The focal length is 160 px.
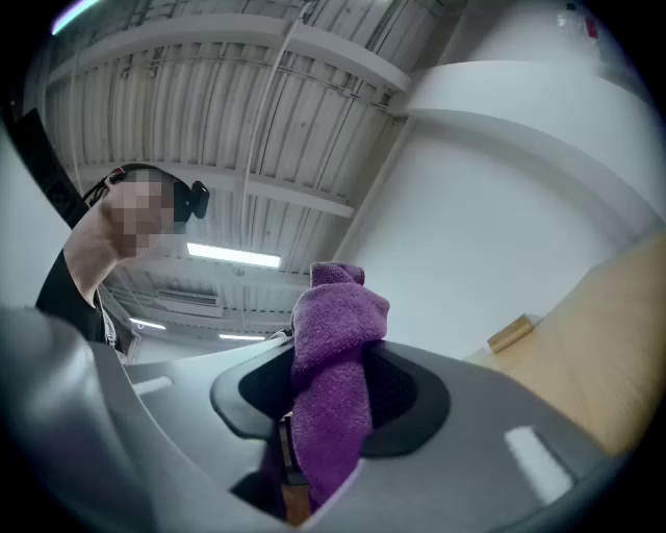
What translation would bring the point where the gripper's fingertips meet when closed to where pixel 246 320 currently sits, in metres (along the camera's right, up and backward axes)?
(-2.081, -1.419, -3.400)

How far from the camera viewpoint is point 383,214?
161.5cm

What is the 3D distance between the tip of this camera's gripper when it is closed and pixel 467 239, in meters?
1.170

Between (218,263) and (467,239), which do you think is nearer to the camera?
(467,239)

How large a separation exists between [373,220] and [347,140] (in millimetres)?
994

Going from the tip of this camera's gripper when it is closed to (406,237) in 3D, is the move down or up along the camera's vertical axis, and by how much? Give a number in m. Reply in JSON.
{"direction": "up", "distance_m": 0.259}

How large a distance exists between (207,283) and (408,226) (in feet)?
11.693

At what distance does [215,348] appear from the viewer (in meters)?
3.582

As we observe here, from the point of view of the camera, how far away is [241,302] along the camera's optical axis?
2989mm

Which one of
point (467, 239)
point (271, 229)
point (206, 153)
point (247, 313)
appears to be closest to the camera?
point (467, 239)

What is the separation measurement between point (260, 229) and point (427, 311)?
7.338 ft

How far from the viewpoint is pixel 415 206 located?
1238 mm

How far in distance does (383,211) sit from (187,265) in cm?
316.8

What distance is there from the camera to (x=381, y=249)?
160.3cm

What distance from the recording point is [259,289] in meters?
3.142

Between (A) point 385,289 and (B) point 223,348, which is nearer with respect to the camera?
(A) point 385,289

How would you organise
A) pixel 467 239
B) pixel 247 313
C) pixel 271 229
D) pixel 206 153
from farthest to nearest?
pixel 247 313, pixel 271 229, pixel 206 153, pixel 467 239

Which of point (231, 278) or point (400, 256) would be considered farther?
point (231, 278)

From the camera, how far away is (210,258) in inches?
92.16

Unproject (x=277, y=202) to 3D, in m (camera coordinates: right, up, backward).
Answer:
(-0.696, 0.768, -1.946)

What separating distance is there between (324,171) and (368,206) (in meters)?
0.701

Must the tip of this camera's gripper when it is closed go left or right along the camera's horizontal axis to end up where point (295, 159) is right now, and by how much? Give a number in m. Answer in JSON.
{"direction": "left", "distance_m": 0.401}

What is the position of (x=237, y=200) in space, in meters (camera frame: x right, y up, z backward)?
(-1.189, 0.778, -1.788)

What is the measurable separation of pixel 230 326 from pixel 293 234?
3.631 m

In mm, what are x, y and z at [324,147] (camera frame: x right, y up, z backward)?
(-70, 1303, -1580)

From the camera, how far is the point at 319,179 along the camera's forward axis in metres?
1.849

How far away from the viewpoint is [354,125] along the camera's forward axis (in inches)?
56.82
